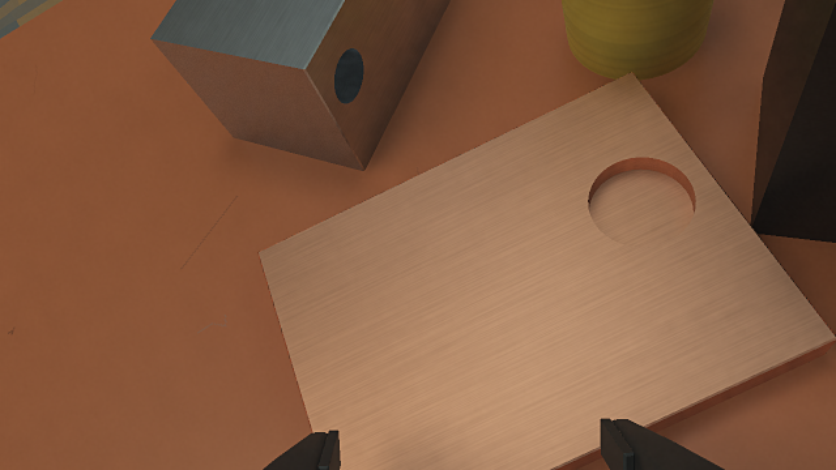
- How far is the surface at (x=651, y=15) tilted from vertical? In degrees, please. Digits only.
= 2
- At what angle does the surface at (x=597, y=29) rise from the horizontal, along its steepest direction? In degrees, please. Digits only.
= 88
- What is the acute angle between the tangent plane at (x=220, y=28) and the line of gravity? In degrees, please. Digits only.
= 90
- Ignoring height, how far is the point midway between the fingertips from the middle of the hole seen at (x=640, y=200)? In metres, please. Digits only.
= 0.09
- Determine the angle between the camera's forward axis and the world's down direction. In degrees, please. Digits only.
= 30
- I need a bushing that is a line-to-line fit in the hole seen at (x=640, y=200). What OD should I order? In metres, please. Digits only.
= 0.03
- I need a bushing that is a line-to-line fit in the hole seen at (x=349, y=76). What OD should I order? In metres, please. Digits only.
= 0.02
